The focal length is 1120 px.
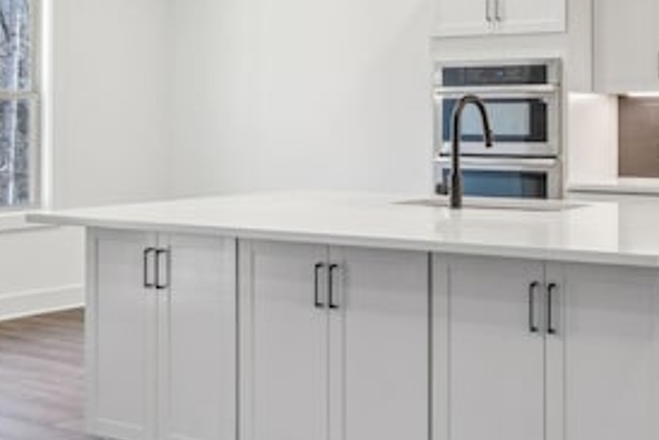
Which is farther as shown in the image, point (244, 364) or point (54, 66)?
point (54, 66)

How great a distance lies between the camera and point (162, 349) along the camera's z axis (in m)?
3.90

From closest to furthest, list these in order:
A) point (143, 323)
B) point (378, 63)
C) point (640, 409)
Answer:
point (640, 409), point (143, 323), point (378, 63)

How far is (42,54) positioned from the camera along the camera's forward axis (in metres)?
7.34

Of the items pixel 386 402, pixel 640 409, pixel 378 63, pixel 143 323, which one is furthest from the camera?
pixel 378 63

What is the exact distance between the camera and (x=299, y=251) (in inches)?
138

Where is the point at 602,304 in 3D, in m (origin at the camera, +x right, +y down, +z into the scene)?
(0.71, 0.22, 2.87)

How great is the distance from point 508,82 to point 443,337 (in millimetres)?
2601

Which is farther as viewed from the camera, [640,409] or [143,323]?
[143,323]

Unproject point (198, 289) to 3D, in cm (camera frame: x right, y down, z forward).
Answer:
(-42, 22, 378)

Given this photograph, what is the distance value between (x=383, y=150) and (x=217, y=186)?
1442 millimetres

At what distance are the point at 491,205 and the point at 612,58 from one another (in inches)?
74.2

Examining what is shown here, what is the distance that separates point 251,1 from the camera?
24.5 feet

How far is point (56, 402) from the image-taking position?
16.3 feet

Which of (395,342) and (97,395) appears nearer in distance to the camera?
(395,342)

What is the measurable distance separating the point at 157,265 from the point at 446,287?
1149 millimetres

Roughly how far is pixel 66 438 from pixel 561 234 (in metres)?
2.26

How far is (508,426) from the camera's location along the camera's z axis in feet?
10.1

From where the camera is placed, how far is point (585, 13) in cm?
547

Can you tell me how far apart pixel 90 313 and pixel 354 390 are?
1.16 meters

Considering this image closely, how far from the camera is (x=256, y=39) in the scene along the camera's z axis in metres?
7.46

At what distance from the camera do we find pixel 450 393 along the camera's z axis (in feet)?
10.4

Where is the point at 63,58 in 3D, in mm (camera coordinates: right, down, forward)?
(-1680, -1036, 7326)
